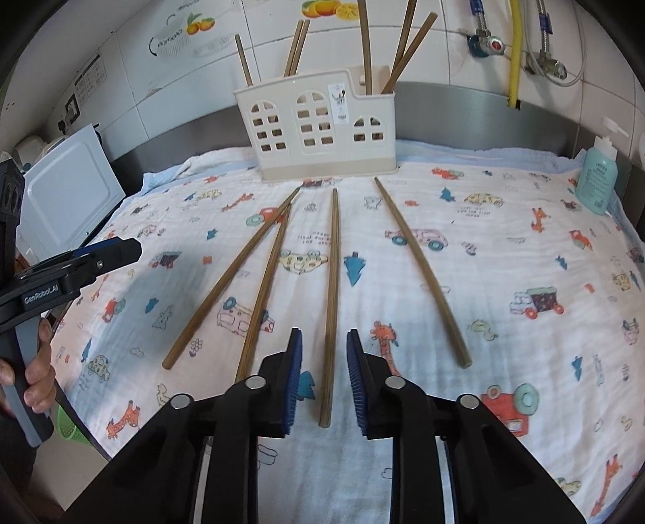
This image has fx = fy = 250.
sensor-to-point (128,277) distance: 244 mm.
sensor-to-point (178,249) distance: 259 mm.
sensor-to-point (121,174) distance: 489 mm.
sensor-to-point (167,381) distance: 148 mm.
sensor-to-point (412,396) distance: 70 mm.
